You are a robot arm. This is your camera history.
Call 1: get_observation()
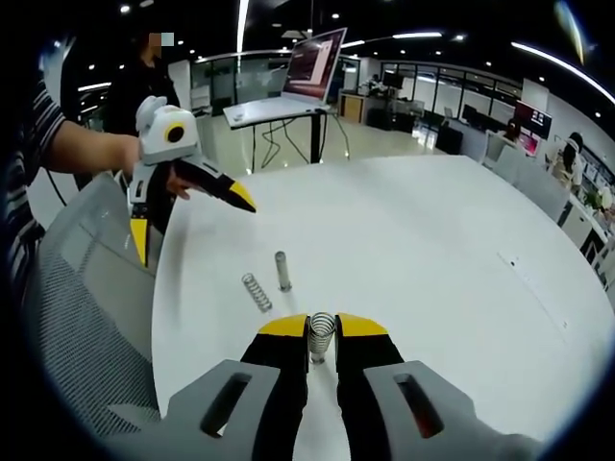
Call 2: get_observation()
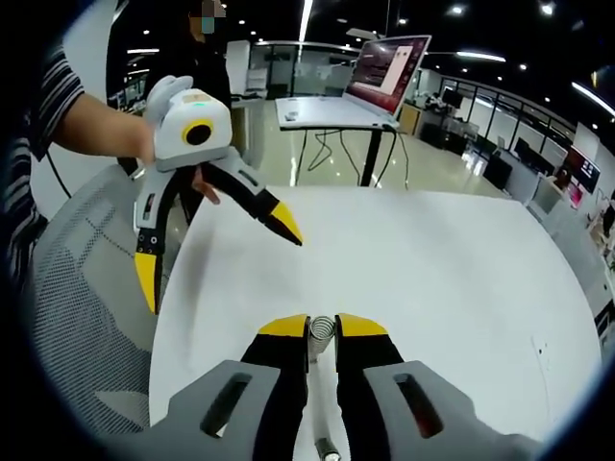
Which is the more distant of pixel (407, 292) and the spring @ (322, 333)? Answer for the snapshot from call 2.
pixel (407, 292)
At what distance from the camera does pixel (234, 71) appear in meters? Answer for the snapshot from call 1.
3.90
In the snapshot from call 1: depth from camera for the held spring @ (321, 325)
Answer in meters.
0.12
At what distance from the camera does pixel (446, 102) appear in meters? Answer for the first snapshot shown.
3.74
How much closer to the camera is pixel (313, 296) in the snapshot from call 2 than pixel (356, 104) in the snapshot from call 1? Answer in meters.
4.15
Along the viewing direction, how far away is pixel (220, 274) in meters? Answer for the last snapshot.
0.25
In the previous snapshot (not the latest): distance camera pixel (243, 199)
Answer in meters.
0.26
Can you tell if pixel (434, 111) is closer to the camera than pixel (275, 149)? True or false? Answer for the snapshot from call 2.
false
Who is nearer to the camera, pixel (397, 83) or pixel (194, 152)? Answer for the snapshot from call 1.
pixel (194, 152)
